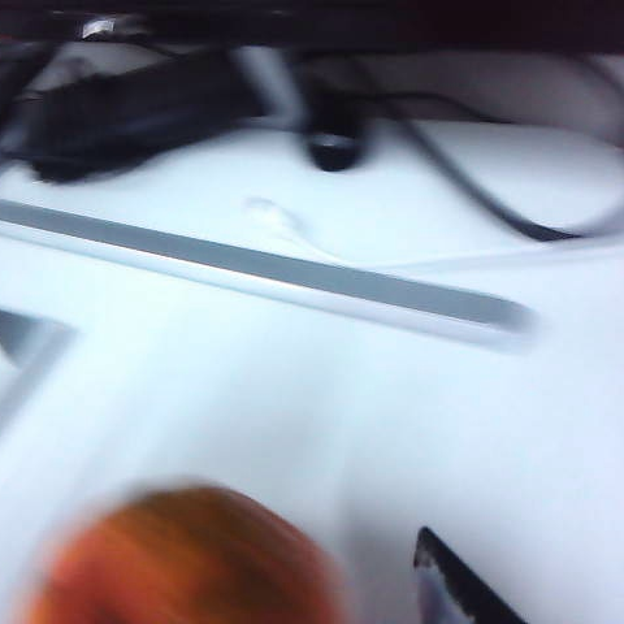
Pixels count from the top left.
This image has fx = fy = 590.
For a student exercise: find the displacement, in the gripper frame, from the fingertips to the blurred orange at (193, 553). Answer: 0.0in to the right, 0.6in down and 0.3in forward, gripper frame.
